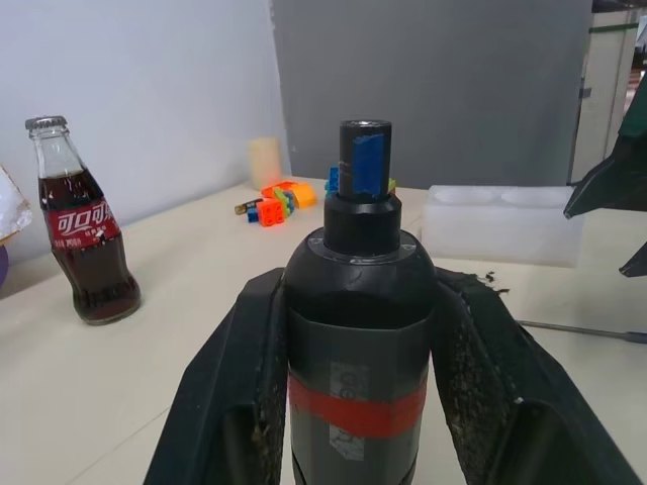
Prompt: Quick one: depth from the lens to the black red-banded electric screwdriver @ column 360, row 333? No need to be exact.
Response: Its depth is about 7 centimeters.

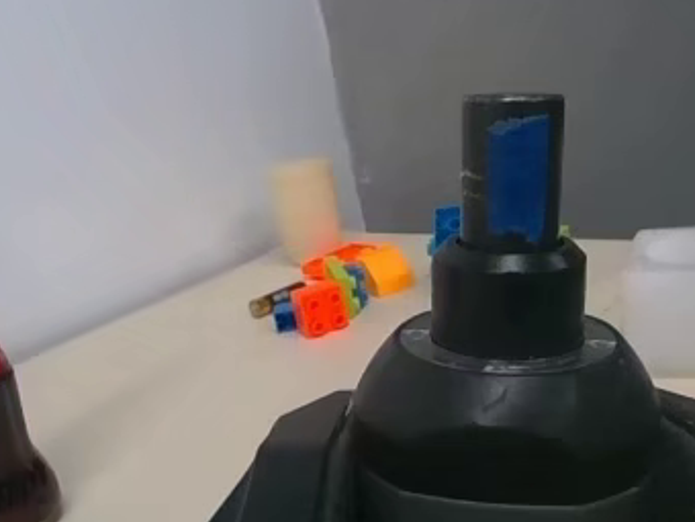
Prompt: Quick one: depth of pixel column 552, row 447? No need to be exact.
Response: Its depth is about 7 centimeters.

